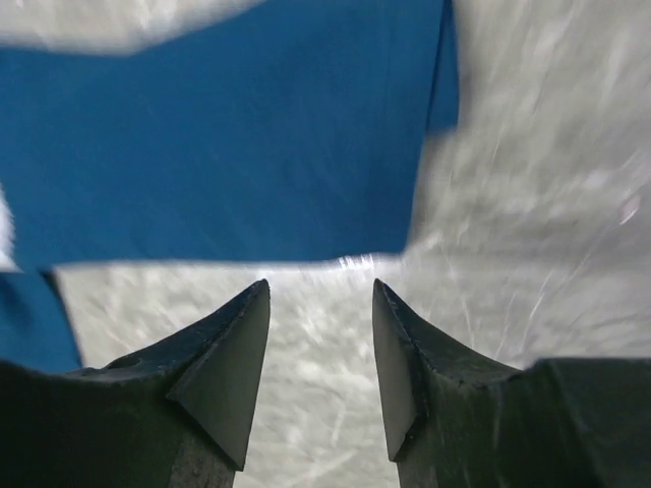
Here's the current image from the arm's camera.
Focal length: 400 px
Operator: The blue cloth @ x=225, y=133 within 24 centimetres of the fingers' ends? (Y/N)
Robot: Y.
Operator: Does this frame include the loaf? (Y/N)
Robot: N.
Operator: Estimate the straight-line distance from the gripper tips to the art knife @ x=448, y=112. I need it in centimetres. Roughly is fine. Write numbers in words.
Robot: Can't see any art knife.
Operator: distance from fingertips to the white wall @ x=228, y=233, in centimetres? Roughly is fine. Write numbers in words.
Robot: No white wall in this image.
